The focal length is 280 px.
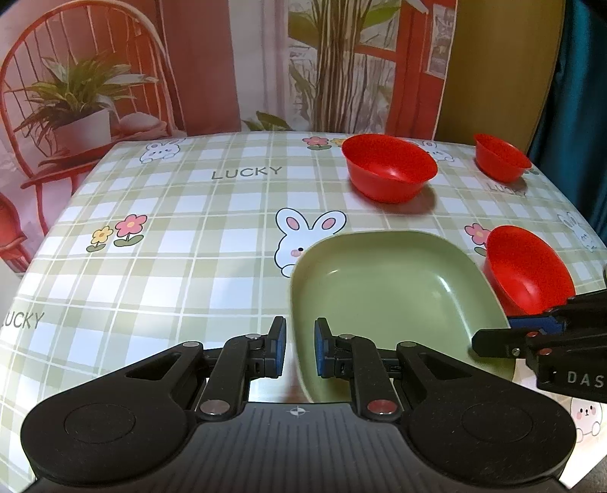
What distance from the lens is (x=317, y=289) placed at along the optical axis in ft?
0.59

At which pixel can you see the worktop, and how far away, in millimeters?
(152, 273), 221 millimeters

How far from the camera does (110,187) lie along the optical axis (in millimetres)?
314

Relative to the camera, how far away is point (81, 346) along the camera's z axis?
0.16m

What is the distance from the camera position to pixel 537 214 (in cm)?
30.3

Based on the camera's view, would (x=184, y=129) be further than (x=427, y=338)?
Yes

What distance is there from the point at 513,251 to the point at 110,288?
373 millimetres

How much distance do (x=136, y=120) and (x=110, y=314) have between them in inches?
14.87

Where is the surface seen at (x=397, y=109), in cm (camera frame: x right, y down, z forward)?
(16.8, -24.1, 43.3)

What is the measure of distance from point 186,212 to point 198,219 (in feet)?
0.07

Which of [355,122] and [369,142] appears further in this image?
[355,122]

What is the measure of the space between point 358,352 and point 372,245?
0.400ft

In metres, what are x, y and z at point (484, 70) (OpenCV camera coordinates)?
(0.331, -0.319, 0.352)

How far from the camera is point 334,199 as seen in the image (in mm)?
296

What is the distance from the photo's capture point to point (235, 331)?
0.626ft

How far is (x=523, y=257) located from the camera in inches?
8.25

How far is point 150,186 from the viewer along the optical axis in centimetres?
31.3
